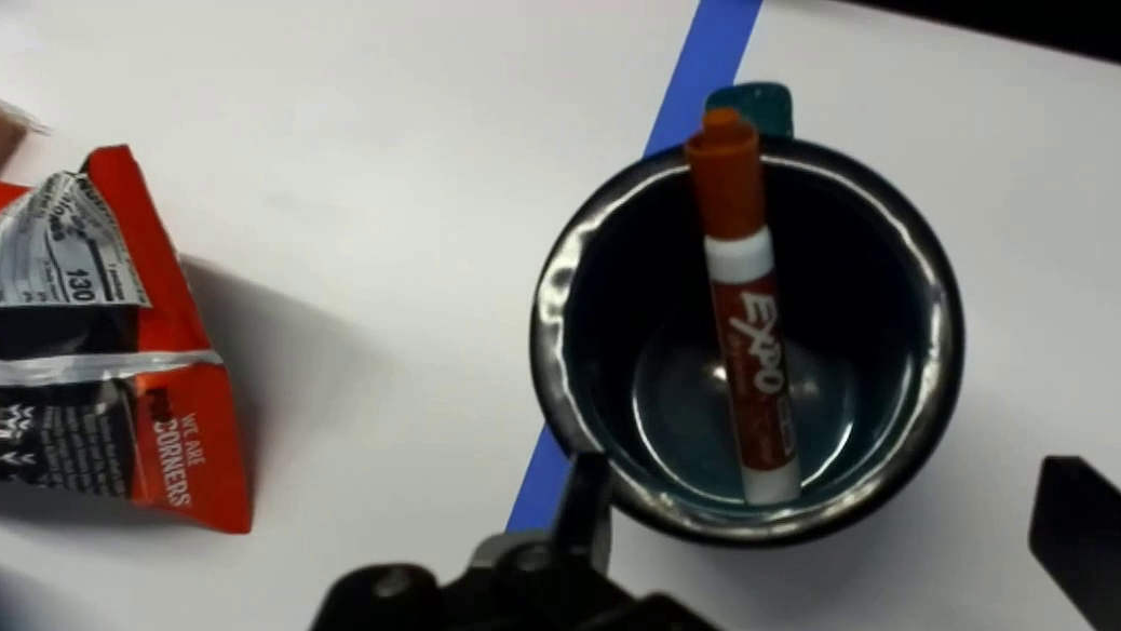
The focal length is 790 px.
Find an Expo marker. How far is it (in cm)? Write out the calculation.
Position in the image: (750, 368)
Edges: (712, 311), (777, 302)
Span in pixels = √((777 - 712)² + (311 - 302)²) = 66 px
Actual span ≈ 1.7 cm
Depth = focal length · actual span / span in pixels = 790 · 1.7 / 66 = 20.3 cm
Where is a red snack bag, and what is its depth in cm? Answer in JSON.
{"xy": [190, 432], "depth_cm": 26.4}
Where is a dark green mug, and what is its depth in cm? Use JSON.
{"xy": [948, 325], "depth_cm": 18.7}
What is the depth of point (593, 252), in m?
0.197
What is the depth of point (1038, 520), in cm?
15.8
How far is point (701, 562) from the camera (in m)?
0.271
